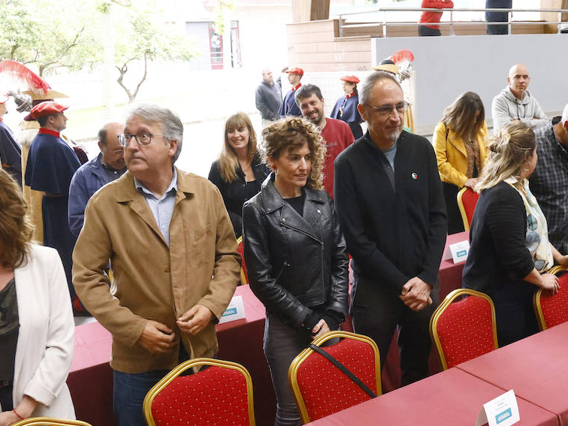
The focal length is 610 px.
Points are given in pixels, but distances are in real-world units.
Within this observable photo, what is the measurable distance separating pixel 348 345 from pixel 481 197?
888 millimetres

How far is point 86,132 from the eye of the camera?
1521 cm

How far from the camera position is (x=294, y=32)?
867cm

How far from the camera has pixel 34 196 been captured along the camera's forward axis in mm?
4769

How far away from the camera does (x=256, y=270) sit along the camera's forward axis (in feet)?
7.57

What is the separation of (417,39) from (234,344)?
5.90m

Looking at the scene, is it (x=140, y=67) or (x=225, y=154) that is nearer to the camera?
(x=225, y=154)

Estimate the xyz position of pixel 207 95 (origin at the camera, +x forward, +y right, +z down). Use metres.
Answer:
(17.54, -2.06, -3.26)

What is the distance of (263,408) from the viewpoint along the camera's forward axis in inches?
111

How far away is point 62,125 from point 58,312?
290 cm

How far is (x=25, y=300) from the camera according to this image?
199cm

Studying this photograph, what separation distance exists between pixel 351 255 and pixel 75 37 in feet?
37.5

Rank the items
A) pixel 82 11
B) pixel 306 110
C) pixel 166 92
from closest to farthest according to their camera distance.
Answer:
pixel 306 110, pixel 82 11, pixel 166 92

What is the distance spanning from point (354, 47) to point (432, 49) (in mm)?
1094

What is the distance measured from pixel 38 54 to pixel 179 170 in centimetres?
1126

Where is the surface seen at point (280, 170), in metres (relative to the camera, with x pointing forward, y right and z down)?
(2.32, -0.01, -0.16)

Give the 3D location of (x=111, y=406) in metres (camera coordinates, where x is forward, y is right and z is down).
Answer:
(2.57, -0.69, 0.79)

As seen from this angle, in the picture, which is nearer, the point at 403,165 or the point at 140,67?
the point at 403,165

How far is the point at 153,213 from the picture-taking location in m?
2.19

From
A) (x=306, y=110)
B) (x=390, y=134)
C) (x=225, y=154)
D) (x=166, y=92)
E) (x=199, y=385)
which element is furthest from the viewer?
(x=166, y=92)

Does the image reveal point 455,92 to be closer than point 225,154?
No

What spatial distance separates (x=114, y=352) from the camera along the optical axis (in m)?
2.27

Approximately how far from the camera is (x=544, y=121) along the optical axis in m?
3.05
